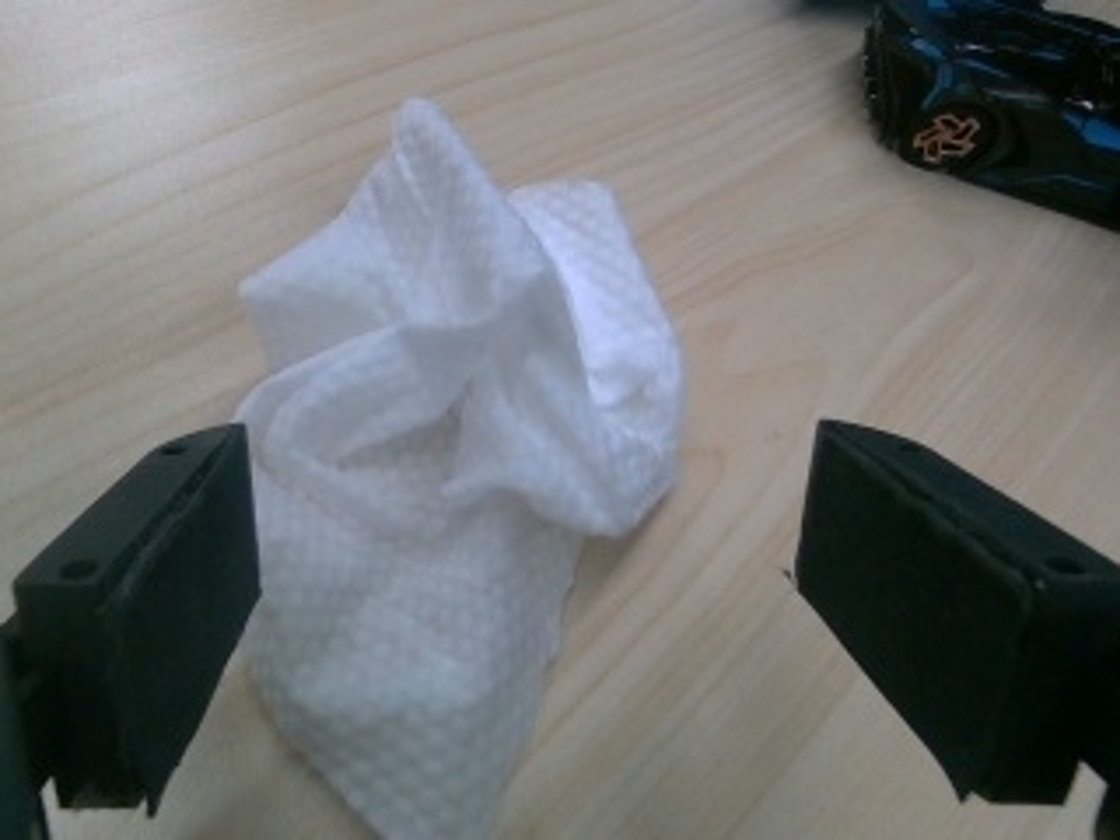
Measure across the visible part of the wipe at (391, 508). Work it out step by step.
Real size ≈ 11.2 cm
Opposite edges: (276, 727), (563, 182)
Size in the image = √((563 − 276)² + (727 − 182)²) = 616 px
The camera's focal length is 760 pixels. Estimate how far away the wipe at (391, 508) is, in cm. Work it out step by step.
Depth = focal length × real size ÷ size in the image = 760 × 11.2 ÷ 616 = 13.8 cm
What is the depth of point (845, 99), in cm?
24.0
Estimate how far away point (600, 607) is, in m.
0.141
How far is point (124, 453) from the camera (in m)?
0.138
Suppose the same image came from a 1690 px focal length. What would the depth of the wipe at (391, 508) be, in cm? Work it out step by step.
Depth = focal length × real size ÷ size in the image = 1690 × 11.2 ÷ 616 = 30.7 cm
